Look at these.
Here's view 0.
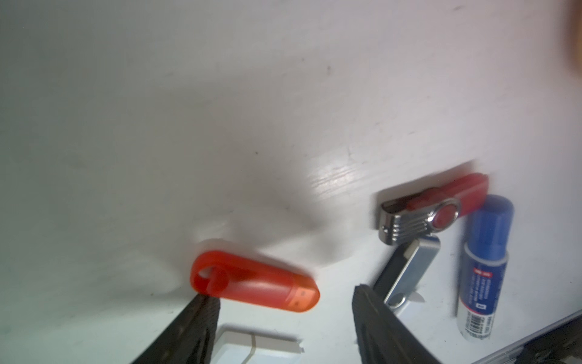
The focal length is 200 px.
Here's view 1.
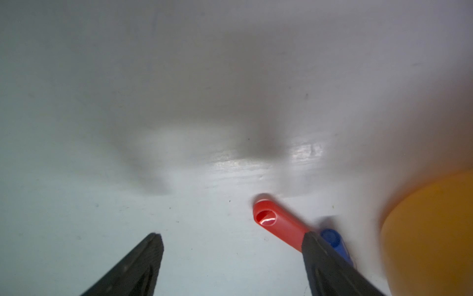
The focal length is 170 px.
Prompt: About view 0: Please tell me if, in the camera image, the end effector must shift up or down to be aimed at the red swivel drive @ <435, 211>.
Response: Up.

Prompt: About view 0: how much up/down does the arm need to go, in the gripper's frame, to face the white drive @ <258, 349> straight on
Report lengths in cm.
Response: Down 4.3 cm.

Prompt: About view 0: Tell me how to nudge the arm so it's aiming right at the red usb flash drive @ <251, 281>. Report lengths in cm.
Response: Left 1.6 cm, up 1.1 cm.

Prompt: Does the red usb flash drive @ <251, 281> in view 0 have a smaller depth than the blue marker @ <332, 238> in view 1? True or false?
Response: True.

